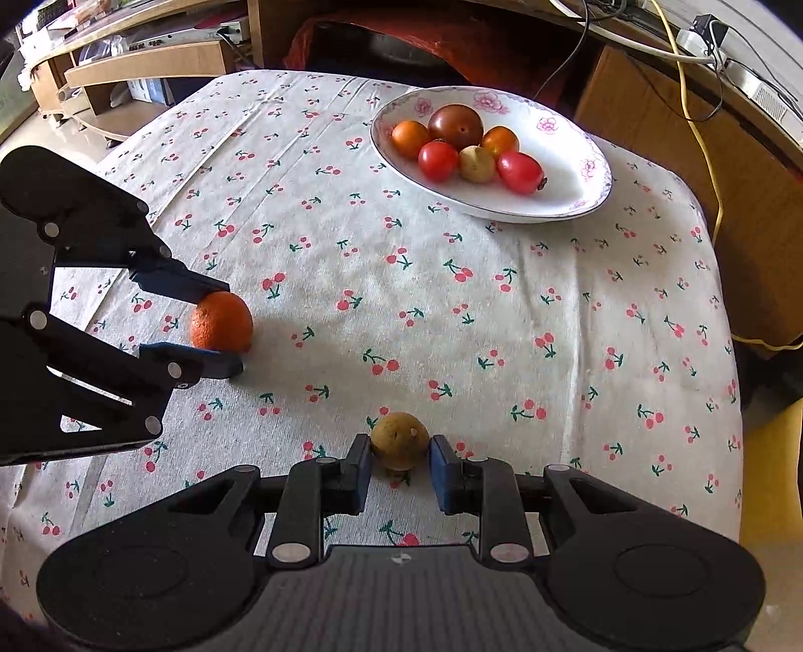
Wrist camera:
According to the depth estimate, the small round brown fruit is 13.5 cm from the camera.
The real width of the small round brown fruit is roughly 2.3 cm.
